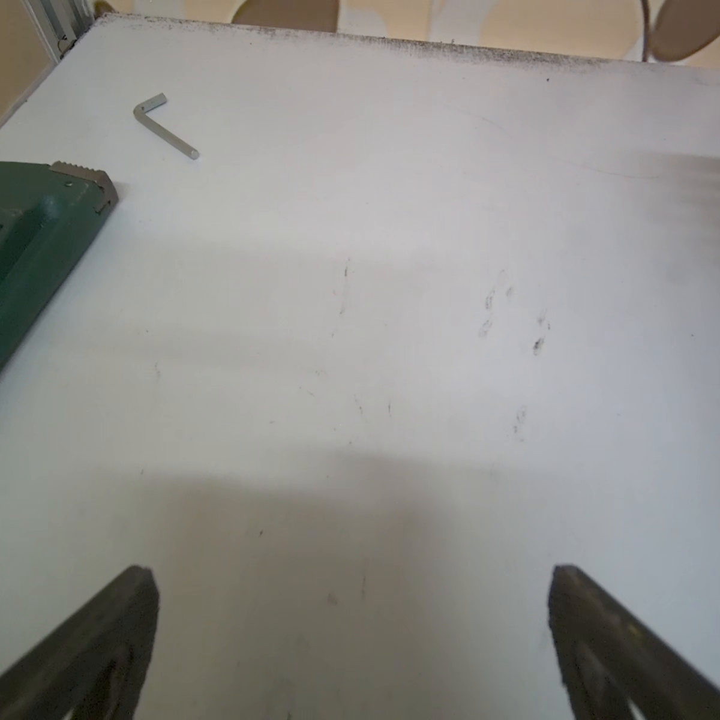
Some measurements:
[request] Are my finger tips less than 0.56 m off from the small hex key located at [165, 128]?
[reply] yes
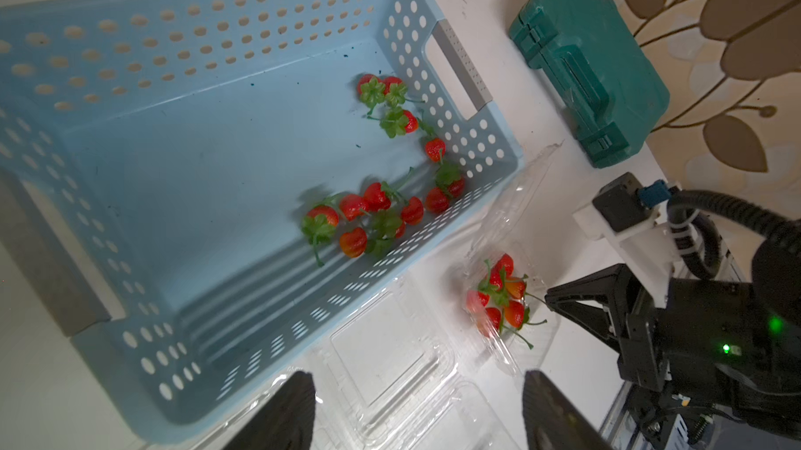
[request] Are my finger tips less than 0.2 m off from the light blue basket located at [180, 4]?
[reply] no
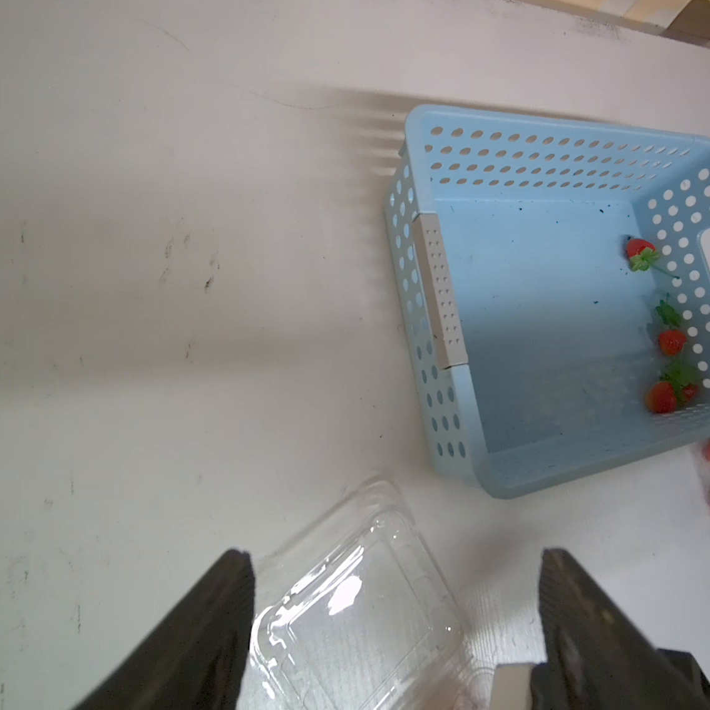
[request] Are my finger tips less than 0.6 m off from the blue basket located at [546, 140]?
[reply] yes
